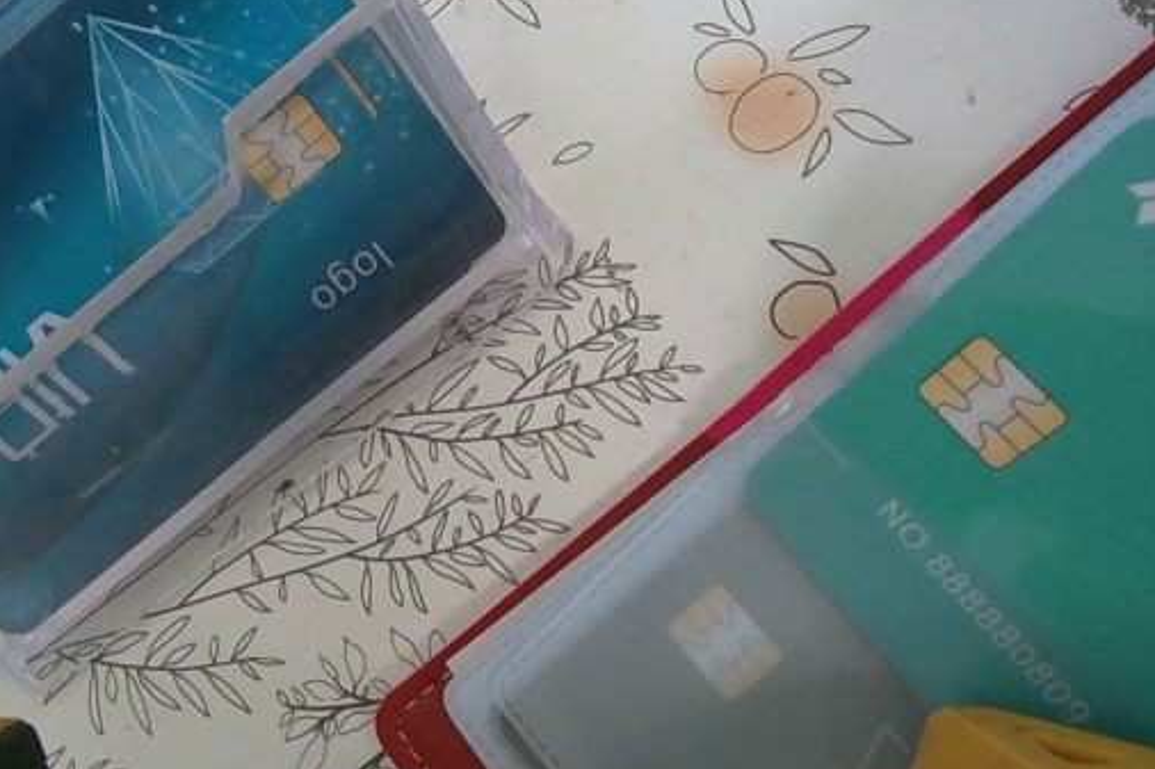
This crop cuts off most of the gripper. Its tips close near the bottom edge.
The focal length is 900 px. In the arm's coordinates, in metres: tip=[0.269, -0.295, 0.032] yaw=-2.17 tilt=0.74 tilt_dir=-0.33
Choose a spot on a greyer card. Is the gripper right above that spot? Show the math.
Greyer card: pixel (720, 642)
Spot straight below the gripper: (508, 746)
Offset right in the picture ~ 0.025 m
Offset up in the picture ~ 0.011 m
Picture right, in the arm's axes = (cos(yaw), sin(yaw)) = (cos(-2.17), sin(-2.17)) = (-0.564, -0.826)
Picture up, in the arm's axes = (-sin(yaw), cos(yaw)) = (0.826, -0.564)
Move = offset right * picture right + offset up * picture up = 0.025 * (-0.564, -0.826) + 0.011 * (0.826, -0.564) = (-0.005, -0.027) m
New position = tip + move = (0.269, -0.295) + (-0.005, -0.027) = (0.264, -0.322) m
Length of the move = sqrt((-0.005)**2 + (-0.027)**2) = 0.027 m
Lined up (within 0.02 m)? 0.027 >= 0.02, so no
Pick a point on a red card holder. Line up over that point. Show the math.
Red card holder: pixel (450, 763)
Spot straight below the gripper: (508, 746)
Offset right in the picture ~ -0.010 m
Offset up in the picture ~ -0.003 m
Picture right, in the arm's axes = (cos(yaw), sin(yaw)) = (cos(-2.17), sin(-2.17)) = (-0.564, -0.826)
Picture up, in the arm's axes = (-sin(yaw), cos(yaw)) = (0.826, -0.564)
Move = offset right * picture right + offset up * picture up = -0.010 * (-0.564, -0.826) + (-0.003) * (0.826, -0.564) = (0.003, 0.010) m
New position = tip + move = (0.269, -0.295) + (0.003, 0.010) = (0.272, -0.285) m
Length of the move = sqrt(0.003**2 + 0.010**2) = 0.010 m
Lined up before moving (within 0.02 m)? 0.010 < 0.02, so yes
